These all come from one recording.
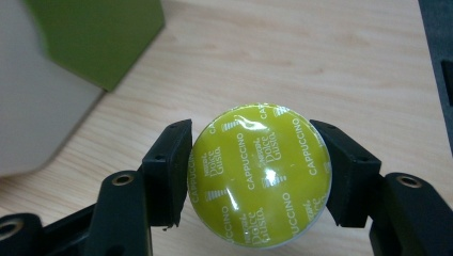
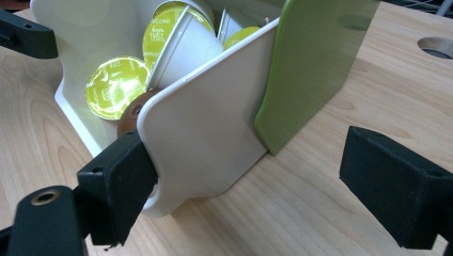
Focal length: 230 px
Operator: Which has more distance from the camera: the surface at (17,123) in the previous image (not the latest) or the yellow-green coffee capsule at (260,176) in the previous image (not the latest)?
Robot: the surface at (17,123) in the previous image (not the latest)
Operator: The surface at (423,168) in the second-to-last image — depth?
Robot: Roughly 176 millimetres from the viewpoint.
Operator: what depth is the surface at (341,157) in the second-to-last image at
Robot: The surface at (341,157) in the second-to-last image sits about 74 millimetres away.
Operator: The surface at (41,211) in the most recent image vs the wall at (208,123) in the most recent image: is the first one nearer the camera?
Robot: Yes
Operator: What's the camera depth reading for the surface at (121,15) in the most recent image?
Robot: It's roughly 179 millimetres from the lens.
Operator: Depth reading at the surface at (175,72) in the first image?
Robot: Somewhere near 237 millimetres.
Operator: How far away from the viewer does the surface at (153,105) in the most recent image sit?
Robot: That's 67 millimetres.
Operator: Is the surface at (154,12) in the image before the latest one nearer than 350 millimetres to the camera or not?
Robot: Yes
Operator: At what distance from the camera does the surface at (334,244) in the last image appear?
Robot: Its depth is about 146 millimetres.
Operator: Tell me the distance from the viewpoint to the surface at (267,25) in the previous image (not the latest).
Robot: Depth: 282 millimetres.
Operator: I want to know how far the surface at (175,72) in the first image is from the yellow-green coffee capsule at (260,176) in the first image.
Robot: Roughly 185 millimetres in a straight line.
